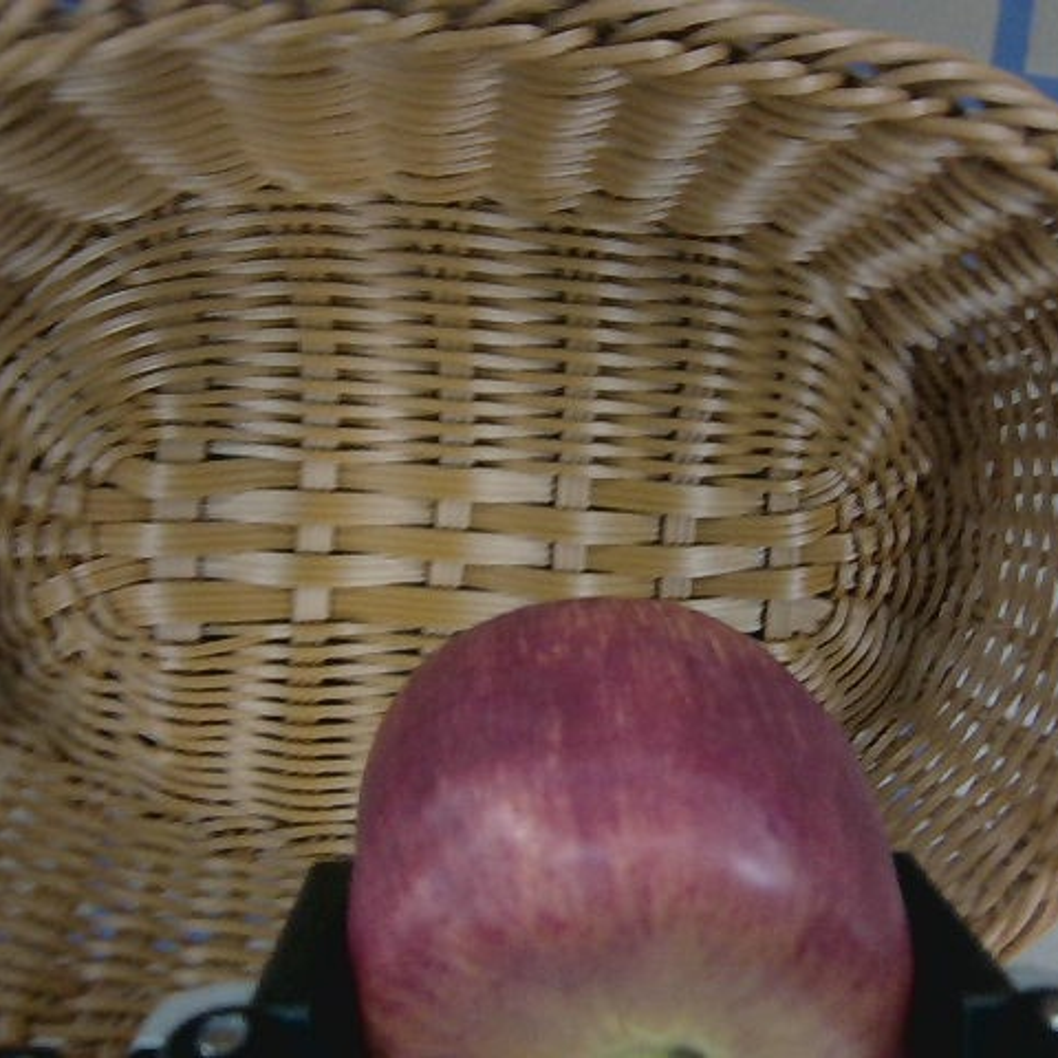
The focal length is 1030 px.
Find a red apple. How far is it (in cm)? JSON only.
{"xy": [622, 849], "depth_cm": 11.3}
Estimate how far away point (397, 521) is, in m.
0.27
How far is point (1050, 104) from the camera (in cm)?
20.9
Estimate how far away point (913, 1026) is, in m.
0.10
